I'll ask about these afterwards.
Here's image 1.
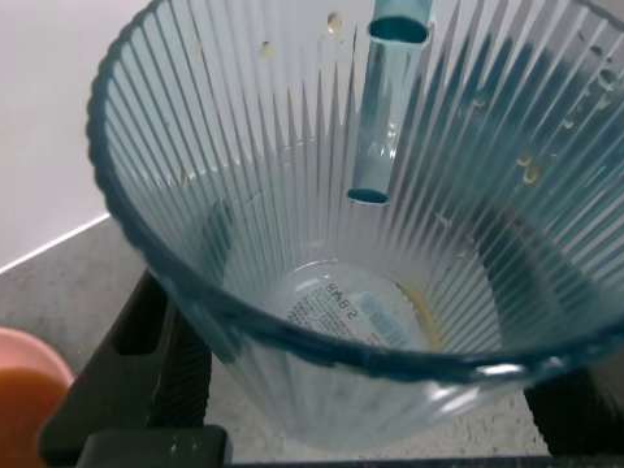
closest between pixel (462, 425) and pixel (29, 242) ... pixel (462, 425)
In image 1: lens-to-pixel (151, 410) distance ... 6.7cm
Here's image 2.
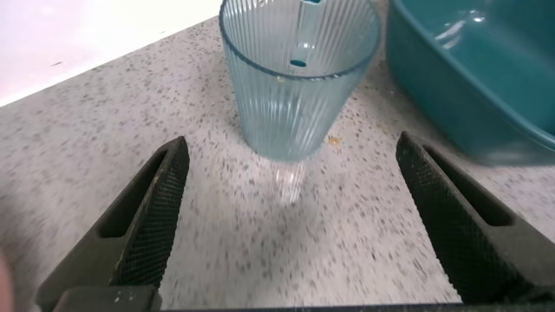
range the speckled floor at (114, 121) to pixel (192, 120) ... 6.3cm
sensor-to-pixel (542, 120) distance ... 24.9cm
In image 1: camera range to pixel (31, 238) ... 33.4cm
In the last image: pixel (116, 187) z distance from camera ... 20.5cm
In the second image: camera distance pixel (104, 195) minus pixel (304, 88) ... 7.0cm
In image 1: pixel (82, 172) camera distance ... 32.4cm
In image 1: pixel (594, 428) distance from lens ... 7.0cm
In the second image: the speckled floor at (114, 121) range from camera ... 22.8cm
